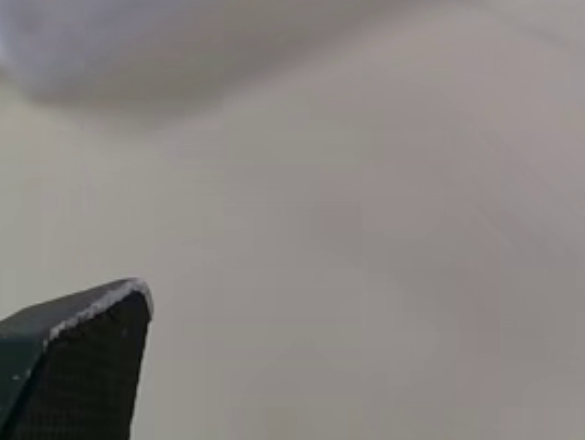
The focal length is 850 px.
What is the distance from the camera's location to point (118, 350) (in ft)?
0.297

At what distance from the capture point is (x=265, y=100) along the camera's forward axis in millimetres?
262

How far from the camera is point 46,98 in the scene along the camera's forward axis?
268 millimetres

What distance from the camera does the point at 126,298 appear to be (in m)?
0.096

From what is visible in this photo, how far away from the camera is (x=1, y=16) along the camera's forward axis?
0.811 ft

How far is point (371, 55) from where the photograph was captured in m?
0.276

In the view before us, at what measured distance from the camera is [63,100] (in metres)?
0.266
